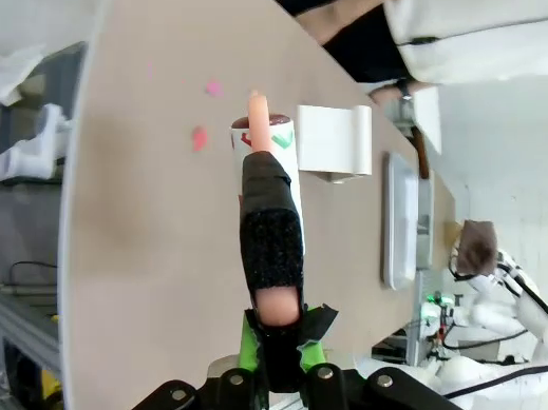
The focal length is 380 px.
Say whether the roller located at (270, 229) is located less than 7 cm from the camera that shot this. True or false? False
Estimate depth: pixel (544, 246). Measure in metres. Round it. Maybe 3.19 m.
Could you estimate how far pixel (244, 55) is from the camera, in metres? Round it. Its depth is about 0.46 m.
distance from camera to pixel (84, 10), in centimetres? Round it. Around 103 cm.
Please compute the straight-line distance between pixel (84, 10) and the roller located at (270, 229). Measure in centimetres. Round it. 128 cm
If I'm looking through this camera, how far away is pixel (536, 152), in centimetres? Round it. I'd estimate 339 cm.
